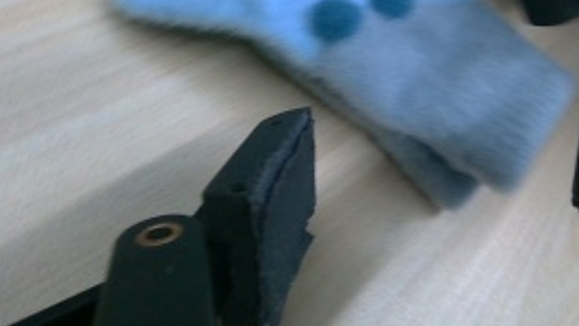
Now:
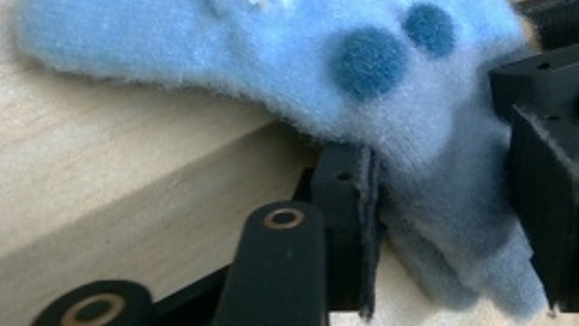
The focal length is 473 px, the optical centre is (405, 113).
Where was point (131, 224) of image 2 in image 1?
[199, 147]
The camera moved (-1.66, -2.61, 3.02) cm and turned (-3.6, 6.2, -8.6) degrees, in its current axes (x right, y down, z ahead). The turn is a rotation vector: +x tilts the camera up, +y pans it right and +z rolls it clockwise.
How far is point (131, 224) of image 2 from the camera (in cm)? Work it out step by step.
Same point in image 1: (199, 147)
Lens distortion: small
Corrected for the turn = (199, 147) rotated by (3.6, -6.2, 8.6) degrees = (134, 82)
Parallax in y = 82 - 224 = -142 px
Pixels from centre = 82 - 113 = -31 px
Depth = (focal length * move down - pixels from centre * move ahead) / parallax = (473 * (-2.61) - (-31) * 3.02) / (-142) = (-1234.53 - (-93.62)) / (-142) = -1140.91 / (-142) = 8.0 cm
